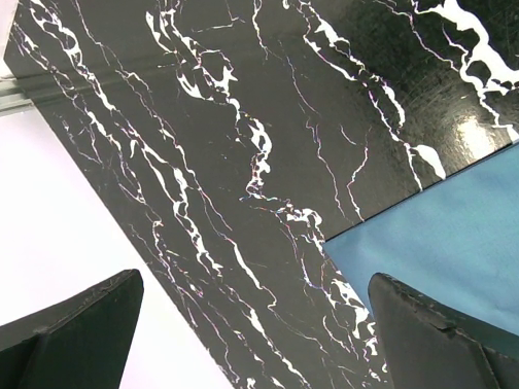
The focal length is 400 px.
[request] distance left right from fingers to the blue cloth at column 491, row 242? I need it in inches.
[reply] 6 in to the right
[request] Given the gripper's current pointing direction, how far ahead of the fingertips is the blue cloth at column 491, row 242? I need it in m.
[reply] About 0.07 m
